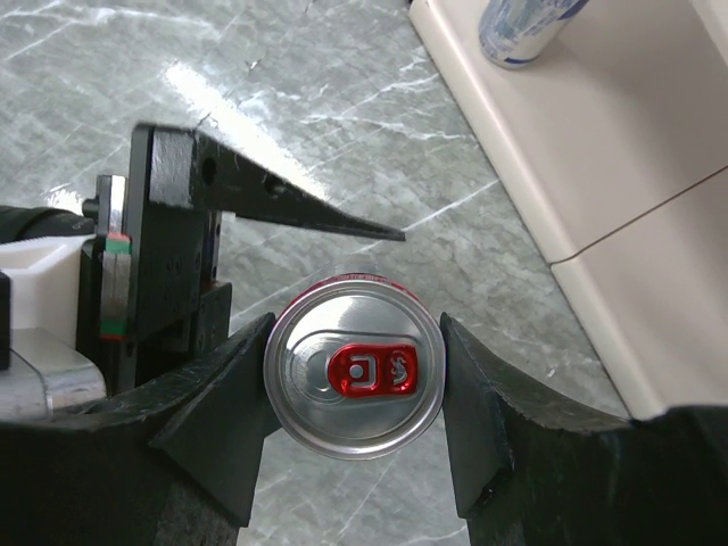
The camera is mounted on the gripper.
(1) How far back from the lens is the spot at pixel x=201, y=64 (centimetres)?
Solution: about 34.7 cm
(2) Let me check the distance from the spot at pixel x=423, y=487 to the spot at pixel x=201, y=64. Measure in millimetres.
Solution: about 372 mm
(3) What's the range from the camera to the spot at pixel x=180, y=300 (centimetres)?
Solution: about 15.3 cm
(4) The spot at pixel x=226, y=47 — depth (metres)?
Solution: about 0.349 m
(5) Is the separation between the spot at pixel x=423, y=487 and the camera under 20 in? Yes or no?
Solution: yes
